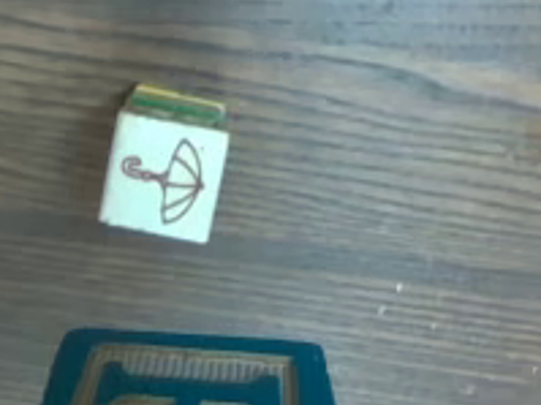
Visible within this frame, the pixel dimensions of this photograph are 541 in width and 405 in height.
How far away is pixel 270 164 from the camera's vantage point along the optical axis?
1.061 feet

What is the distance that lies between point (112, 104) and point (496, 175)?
0.140 meters

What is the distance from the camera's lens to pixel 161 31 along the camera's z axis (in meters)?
0.312

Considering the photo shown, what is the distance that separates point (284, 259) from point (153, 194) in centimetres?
10.9

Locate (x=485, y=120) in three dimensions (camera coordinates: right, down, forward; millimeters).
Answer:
(75, -29, 327)

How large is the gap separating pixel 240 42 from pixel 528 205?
4.72 inches

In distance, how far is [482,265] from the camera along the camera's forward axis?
0.336 metres

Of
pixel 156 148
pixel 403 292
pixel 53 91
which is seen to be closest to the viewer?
pixel 156 148

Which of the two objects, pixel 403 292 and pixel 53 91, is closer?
pixel 53 91

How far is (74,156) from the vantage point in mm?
317

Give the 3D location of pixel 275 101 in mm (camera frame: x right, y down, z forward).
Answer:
(1, -36, 320)

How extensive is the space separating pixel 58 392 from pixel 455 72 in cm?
25.8

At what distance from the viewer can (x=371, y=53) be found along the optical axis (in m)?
0.320

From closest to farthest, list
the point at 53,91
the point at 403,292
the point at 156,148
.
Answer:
the point at 156,148, the point at 53,91, the point at 403,292

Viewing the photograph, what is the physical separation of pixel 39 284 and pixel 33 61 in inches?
3.26

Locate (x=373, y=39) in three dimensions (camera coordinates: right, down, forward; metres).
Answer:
(0.035, -0.057, 0.319)

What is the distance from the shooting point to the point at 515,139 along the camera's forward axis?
329mm

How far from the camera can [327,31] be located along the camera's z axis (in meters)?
0.317

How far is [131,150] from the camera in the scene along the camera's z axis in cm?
22.7

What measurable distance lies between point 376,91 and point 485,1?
0.157 feet

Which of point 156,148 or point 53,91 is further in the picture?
point 53,91

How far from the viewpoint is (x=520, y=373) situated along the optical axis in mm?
345

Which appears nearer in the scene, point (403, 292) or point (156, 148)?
point (156, 148)
